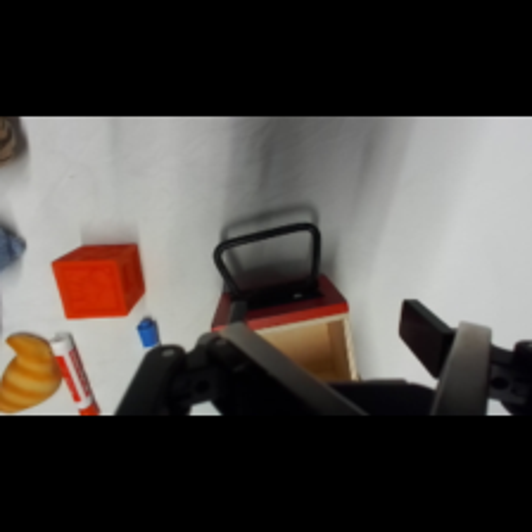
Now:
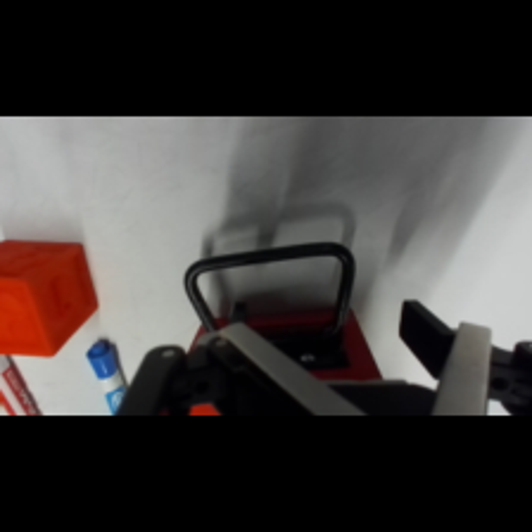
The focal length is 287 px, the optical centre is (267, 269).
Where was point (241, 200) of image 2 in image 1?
[244, 204]
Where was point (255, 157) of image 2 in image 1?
[251, 176]
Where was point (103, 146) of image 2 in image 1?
[155, 176]
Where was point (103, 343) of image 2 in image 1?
[147, 320]
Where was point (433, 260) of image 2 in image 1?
[372, 233]
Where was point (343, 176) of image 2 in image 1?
[307, 183]
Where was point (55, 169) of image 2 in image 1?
[122, 193]
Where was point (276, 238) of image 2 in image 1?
[269, 227]
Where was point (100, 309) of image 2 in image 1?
[147, 294]
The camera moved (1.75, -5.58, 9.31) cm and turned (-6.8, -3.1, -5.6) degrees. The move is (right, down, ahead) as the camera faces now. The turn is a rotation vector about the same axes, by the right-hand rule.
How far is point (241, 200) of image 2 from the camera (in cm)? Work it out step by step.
In image 1: (244, 204)
Lens distortion: small
Corrected for the turn = (244, 204) rotated by (6.8, 3.1, 5.6) degrees = (267, 166)
Shift in y = 166 − 200 = -34 px
Pixels from centre = 166 − 269 = -103 px
Depth = (focal length × move down − pixels from centre × move ahead) / shift = (287 × (-5.58) − (-103) × 9.31) / (-34) = (-1601.46 − (-958.93)) / (-34) = -642.53 / (-34) = 18.9 cm
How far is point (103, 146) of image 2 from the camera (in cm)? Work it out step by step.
In image 1: (155, 176)
Lens distortion: small
Corrected for the turn = (155, 176) rotated by (6.8, 3.1, 5.6) degrees = (179, 129)
Shift in x = 179 − 103 = 76 px
Pixels from centre = 179 − 267 = -88 px
Depth = (focal length × move right − pixels from centre × move ahead) / shift = (287 × 1.75 − (-88) × 9.31) / 76 = (502.25 − (-819.28)) / 76 = 1321.53 / 76 = 17.4 cm
